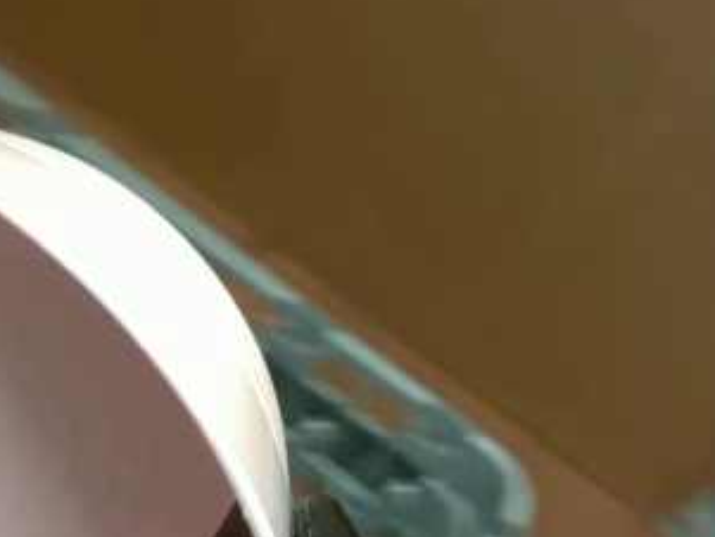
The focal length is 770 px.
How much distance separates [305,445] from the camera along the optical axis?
0.459 m

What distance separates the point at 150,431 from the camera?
0.121 metres

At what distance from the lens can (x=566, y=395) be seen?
1.923 ft

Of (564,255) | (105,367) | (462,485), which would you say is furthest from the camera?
(564,255)

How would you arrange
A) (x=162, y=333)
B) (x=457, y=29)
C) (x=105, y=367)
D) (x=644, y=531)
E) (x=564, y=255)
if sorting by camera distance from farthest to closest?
(x=644, y=531) > (x=564, y=255) > (x=457, y=29) > (x=105, y=367) > (x=162, y=333)

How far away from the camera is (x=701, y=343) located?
52.9 centimetres

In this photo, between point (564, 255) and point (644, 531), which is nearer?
point (564, 255)

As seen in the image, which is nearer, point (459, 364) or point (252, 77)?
point (252, 77)

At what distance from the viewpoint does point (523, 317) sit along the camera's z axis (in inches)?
22.36

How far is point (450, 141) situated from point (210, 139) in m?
0.187

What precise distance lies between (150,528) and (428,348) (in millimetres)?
495

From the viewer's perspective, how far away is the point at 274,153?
572 millimetres

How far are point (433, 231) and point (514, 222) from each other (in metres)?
0.058

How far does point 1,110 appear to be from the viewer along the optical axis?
1.468 ft

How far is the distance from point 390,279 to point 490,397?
4.81 inches

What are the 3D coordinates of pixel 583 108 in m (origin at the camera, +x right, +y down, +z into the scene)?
(0.136, -0.098, 0.481)

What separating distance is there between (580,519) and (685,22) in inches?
13.57

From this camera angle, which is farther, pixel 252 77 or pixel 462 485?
pixel 252 77

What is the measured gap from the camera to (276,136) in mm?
565

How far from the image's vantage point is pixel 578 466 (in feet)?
2.012

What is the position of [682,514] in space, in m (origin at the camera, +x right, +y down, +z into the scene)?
(0.243, 0.185, 0.607)

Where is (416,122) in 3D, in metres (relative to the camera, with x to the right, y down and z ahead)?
(0.039, -0.098, 0.523)

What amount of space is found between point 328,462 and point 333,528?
38.1 cm
